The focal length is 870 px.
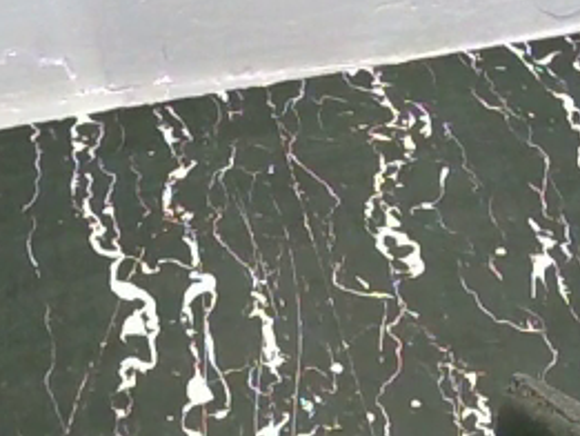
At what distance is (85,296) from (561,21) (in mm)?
426

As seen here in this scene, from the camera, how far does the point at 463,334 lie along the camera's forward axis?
512 millimetres

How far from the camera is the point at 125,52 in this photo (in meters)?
0.639

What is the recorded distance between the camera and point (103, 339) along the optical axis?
1.676 ft

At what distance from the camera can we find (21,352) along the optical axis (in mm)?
505

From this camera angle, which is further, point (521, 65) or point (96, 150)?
point (521, 65)

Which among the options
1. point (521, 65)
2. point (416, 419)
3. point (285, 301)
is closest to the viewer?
point (416, 419)

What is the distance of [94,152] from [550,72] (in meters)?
0.341

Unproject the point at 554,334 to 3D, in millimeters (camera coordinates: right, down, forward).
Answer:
(154, 68, 511)

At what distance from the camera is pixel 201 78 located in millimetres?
662

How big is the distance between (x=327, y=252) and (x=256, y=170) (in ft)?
0.286

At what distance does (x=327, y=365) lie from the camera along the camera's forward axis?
49.8 cm

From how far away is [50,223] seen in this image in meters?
0.573

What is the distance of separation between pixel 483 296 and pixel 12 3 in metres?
0.368

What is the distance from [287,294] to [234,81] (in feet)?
0.667

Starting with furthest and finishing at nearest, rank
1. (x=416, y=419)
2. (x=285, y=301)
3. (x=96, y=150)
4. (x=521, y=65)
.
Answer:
(x=521, y=65) > (x=96, y=150) > (x=285, y=301) > (x=416, y=419)

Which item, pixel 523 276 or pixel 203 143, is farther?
pixel 203 143

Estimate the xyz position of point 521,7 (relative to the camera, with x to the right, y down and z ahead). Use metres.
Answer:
(0.175, -0.158, 0.684)

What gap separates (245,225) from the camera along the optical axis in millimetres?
570

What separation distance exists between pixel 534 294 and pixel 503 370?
0.060 metres

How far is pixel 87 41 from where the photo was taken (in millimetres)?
626

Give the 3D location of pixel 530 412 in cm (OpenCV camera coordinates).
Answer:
(3.6, 3.0, 13.2)

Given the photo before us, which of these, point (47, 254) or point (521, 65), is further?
point (521, 65)
